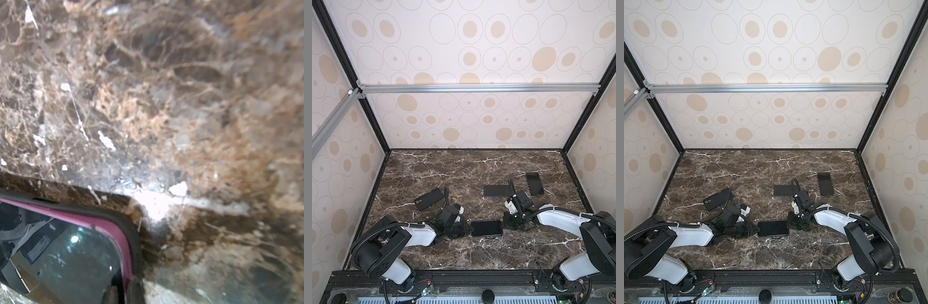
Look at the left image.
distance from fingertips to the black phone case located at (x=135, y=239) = 2.5 cm.
